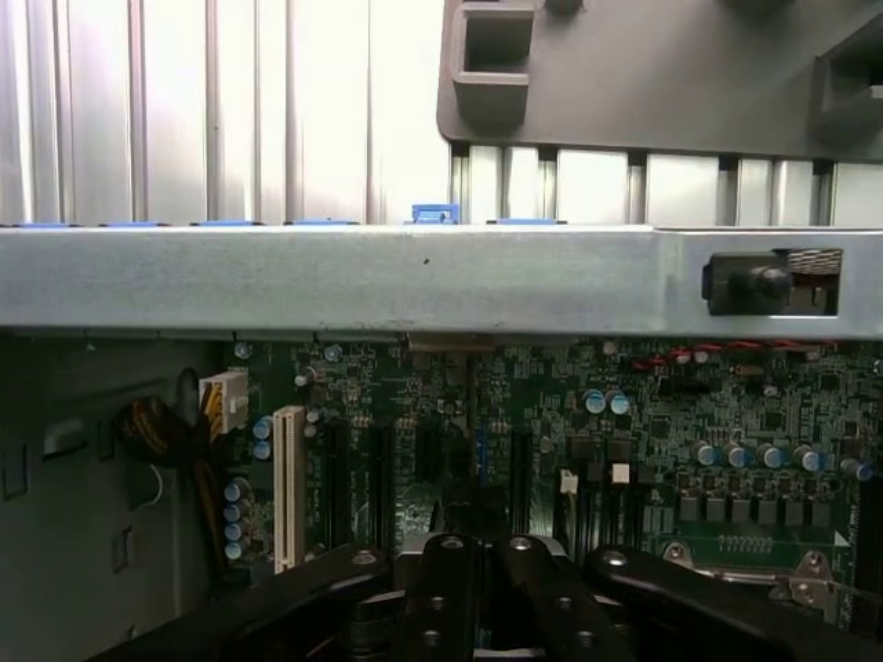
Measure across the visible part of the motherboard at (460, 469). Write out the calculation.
Actual size ≈ 27.3 cm
Opposite edges: (229, 461), (861, 484)
Size in pixels = √((861 − 229)² + (484 − 461)²) = 632 px
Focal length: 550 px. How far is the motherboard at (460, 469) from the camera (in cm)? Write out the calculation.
Distance = focal length × actual size ÷ size in pixels = 550 × 27.3 ÷ 632 = 23.8 cm
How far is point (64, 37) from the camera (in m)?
0.260
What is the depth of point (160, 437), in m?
0.183
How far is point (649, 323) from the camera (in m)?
0.083
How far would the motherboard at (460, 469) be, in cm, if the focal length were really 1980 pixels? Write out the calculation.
Distance = focal length × actual size ÷ size in pixels = 1980 × 27.3 ÷ 632 = 85.5 cm
